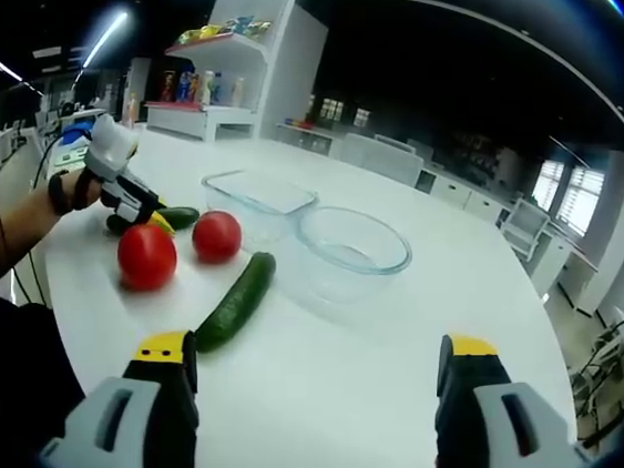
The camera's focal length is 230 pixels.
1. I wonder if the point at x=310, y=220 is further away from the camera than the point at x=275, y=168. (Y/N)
N
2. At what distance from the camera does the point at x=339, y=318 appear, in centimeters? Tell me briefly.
Roughly 26.6 cm from the viewpoint.
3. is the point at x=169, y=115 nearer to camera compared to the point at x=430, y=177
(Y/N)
Y
